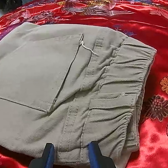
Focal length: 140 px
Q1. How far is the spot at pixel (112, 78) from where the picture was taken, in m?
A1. ~0.150 m

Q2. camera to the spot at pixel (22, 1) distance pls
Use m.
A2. ~2.047 m

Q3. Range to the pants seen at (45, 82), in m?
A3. ~0.164 m

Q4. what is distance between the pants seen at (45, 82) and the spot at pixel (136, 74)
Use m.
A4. ~0.105 m

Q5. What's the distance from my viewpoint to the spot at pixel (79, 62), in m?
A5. ~0.174 m

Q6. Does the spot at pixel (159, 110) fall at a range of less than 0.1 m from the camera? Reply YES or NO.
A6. NO

